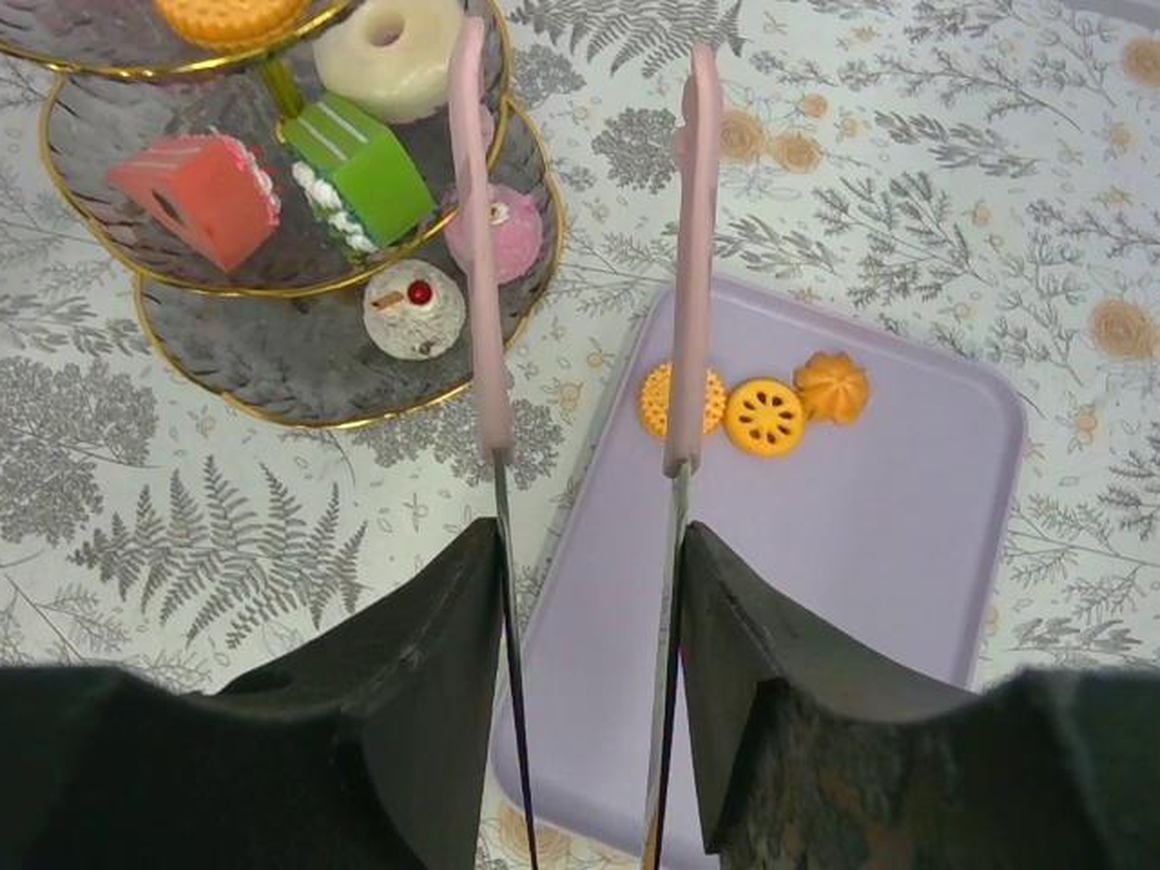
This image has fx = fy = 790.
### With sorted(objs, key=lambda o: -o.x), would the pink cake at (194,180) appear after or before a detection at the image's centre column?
After

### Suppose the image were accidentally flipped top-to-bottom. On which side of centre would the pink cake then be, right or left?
Left

